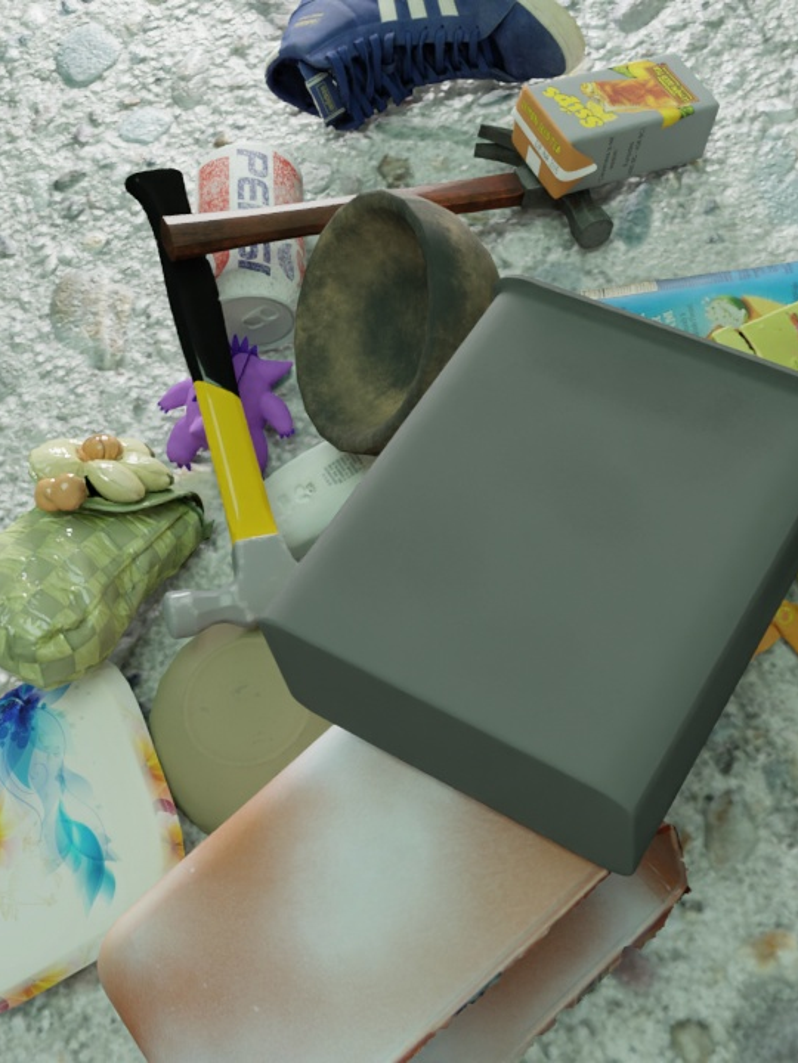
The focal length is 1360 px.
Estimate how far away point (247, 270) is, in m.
0.925
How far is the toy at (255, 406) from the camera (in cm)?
92.3
